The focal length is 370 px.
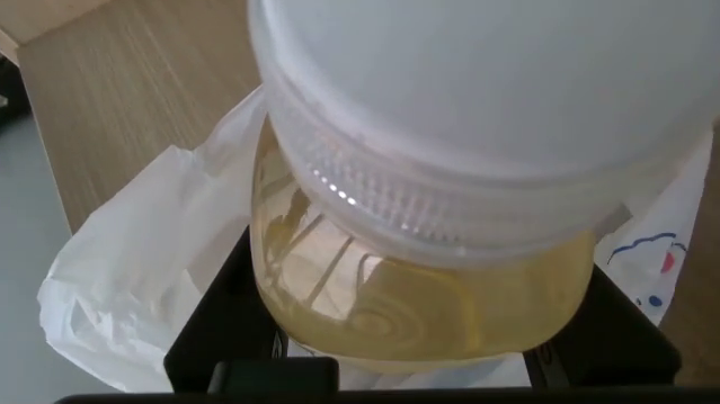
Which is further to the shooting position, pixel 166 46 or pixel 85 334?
pixel 166 46

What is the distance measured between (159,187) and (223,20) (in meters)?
0.270

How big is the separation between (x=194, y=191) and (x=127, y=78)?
0.784 feet

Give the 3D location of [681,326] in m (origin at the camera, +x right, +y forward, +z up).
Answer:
(0.178, 0.203, -0.069)

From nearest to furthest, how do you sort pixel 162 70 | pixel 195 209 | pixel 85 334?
pixel 85 334
pixel 195 209
pixel 162 70

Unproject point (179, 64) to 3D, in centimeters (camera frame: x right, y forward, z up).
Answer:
(-17.3, 35.0, 13.2)

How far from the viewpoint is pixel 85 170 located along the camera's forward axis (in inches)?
11.84

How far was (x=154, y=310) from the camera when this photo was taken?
13.9 centimetres

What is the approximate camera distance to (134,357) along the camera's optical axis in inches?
5.25

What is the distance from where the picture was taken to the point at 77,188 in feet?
0.959

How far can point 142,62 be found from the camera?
0.358 meters

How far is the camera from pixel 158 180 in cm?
18.2

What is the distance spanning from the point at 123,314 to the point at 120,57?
0.336 metres

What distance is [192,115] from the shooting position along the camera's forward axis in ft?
1.038

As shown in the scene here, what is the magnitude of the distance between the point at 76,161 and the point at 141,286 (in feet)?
0.772

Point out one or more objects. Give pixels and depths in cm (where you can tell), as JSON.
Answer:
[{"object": "bottle", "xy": [427, 224]}, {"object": "bag", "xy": [134, 269], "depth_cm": 14.6}]

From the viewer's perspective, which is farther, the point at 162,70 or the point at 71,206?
the point at 162,70

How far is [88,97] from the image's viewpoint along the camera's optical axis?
13.52 inches
